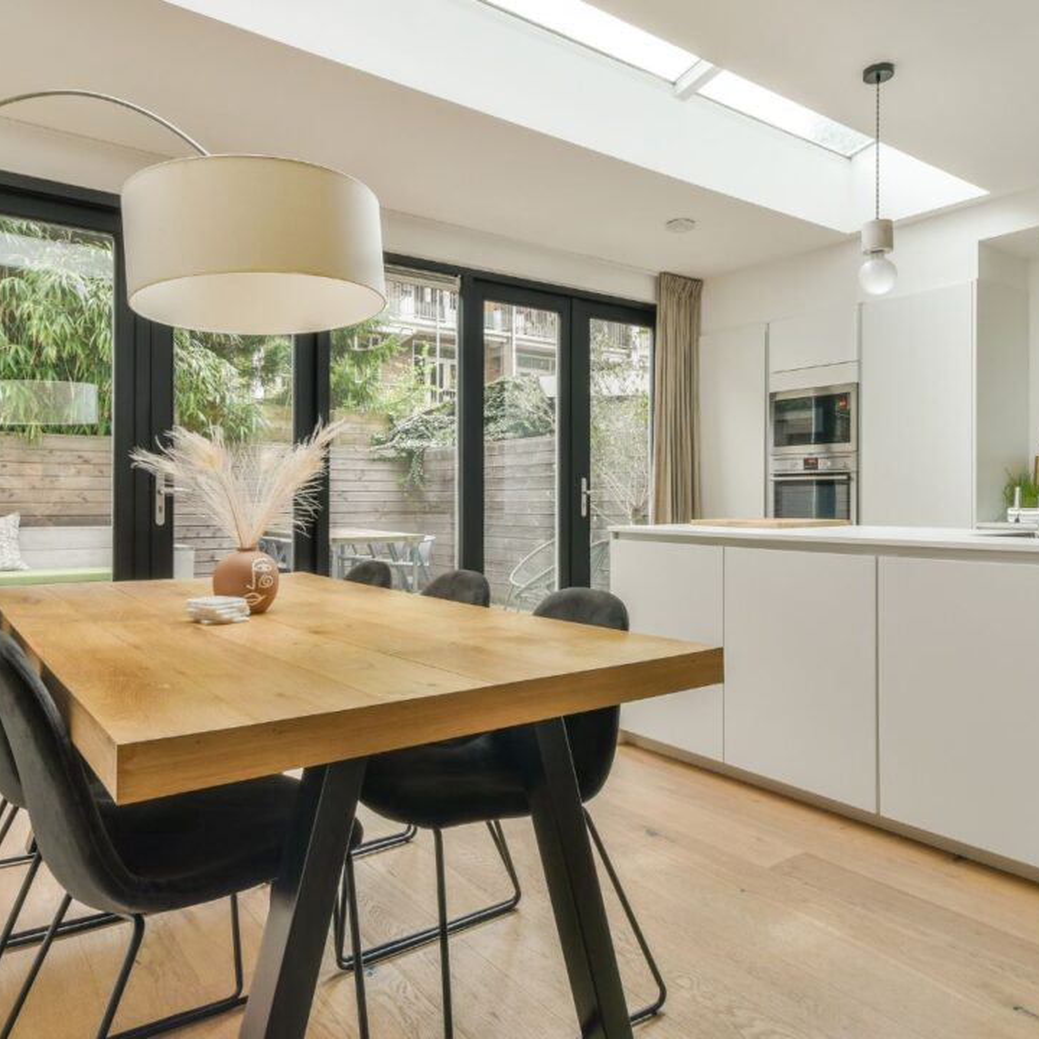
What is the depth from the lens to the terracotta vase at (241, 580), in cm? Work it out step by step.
Edge pixels: (211, 580), (280, 580)
Real span parallel to the image plane ≈ 15.5 cm
Span in pixels = 280 - 211 = 69 px
Focal length ≈ 880 px
Depth = focal length · real span / span in pixels = 880 · 15.5 / 69 = 197.7 cm
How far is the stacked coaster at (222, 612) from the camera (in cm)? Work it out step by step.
Edge pixels: (186, 610), (251, 610)
Real span parallel to the image plane ≈ 13.8 cm
Span in pixels = 251 - 186 = 65 px
Depth = focal length · real span / span in pixels = 880 · 13.8 / 65 = 186.8 cm
